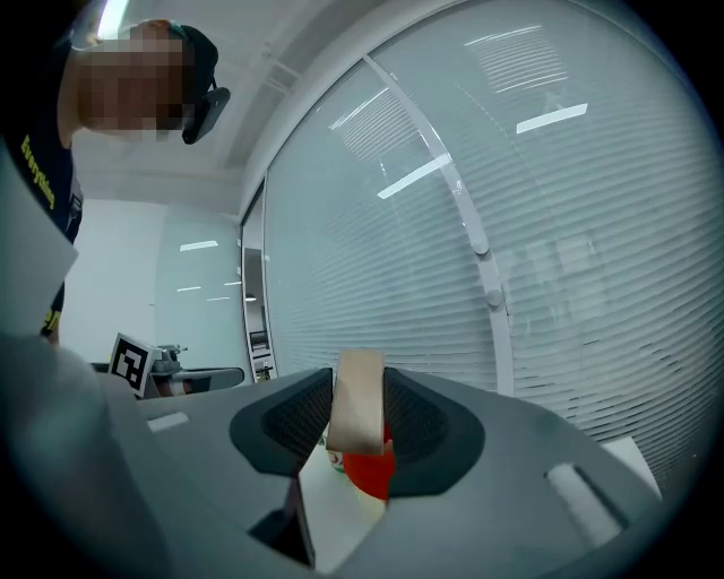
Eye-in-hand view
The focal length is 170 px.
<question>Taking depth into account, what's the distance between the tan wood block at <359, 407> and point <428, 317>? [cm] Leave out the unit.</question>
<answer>30.9</answer>
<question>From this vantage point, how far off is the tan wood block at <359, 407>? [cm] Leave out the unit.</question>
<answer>9.3</answer>
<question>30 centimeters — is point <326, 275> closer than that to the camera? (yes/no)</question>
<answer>no</answer>
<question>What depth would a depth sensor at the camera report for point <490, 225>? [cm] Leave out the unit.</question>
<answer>27.1</answer>
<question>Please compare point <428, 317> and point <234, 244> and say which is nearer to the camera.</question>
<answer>point <428, 317></answer>
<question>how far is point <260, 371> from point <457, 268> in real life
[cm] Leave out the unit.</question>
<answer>220.7</answer>
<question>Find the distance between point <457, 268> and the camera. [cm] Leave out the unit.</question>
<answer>32.0</answer>
